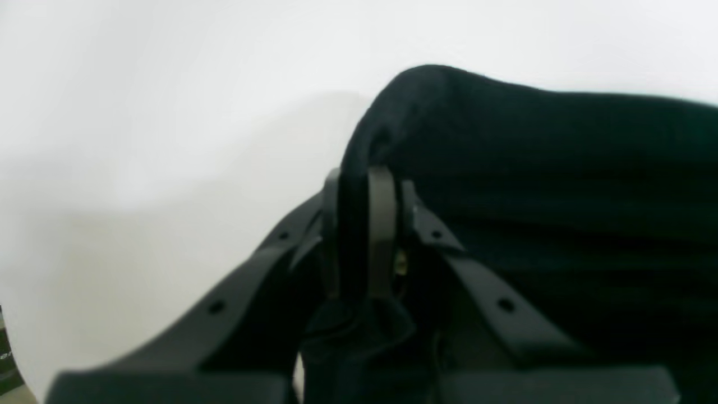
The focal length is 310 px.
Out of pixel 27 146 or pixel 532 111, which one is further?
pixel 27 146

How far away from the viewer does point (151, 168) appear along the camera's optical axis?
19.7cm

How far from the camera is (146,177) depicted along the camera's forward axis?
0.198m

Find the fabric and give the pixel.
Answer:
[561,197]

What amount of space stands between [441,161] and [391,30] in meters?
0.075

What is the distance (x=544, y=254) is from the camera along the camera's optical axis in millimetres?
142

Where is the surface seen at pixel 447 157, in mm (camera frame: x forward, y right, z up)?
(139, 37, 22)

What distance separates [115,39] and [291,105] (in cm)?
13.1

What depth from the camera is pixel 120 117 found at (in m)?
0.197

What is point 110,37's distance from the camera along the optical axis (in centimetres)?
19.4

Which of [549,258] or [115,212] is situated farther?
[115,212]

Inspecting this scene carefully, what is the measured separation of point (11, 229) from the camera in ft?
0.717

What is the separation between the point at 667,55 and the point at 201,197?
24.9 cm

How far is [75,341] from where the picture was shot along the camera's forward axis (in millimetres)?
218

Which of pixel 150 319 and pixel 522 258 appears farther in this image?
pixel 150 319

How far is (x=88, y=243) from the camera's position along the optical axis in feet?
0.687

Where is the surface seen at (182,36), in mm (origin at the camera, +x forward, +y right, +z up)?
(185, -112, 104)

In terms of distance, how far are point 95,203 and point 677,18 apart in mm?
337
